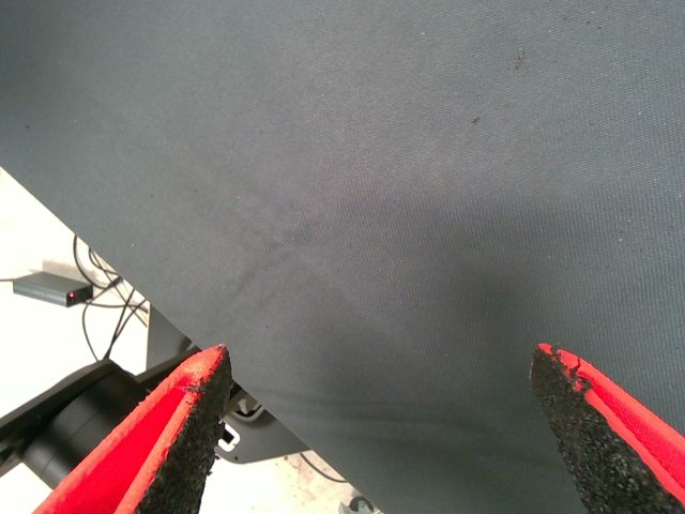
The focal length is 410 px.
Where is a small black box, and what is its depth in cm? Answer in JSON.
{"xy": [48, 290], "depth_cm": 153.2}
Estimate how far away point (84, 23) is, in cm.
17.9
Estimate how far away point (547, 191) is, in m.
0.15
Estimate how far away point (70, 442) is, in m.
0.41
